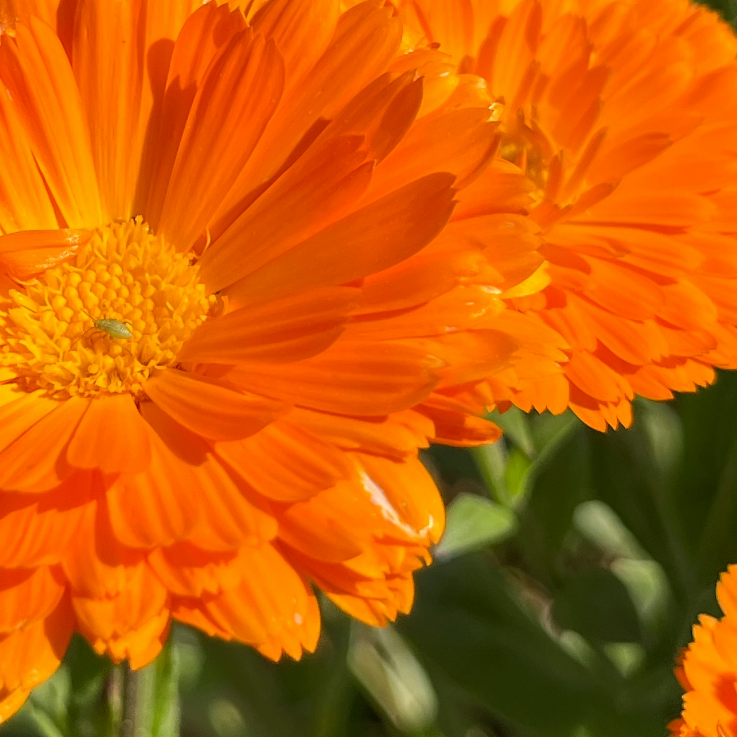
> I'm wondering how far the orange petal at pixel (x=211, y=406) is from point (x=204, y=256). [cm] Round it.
3 cm
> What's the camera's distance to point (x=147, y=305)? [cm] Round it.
16 cm
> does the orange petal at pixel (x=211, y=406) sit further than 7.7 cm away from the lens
yep
